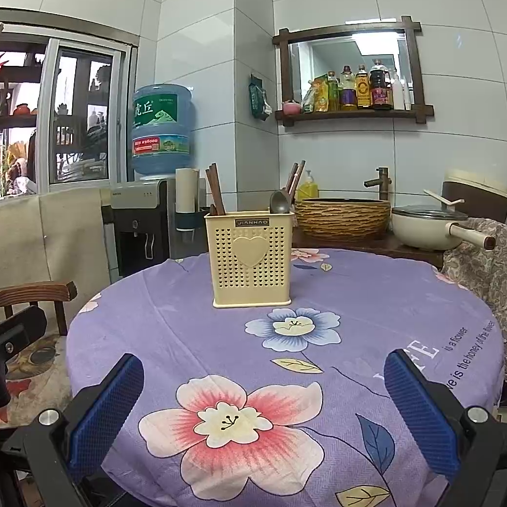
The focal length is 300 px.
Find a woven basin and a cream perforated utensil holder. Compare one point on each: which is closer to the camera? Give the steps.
Woven basin: at (334, 219), depth ≈ 101.6 cm
Cream perforated utensil holder: at (250, 246), depth ≈ 47.8 cm
Depths: 47.8 < 101.6
Closer: cream perforated utensil holder
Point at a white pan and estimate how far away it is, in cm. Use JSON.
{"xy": [418, 226], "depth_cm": 85.2}
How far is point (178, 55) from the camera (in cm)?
115.8
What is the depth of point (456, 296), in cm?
47.2
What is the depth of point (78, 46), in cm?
84.8
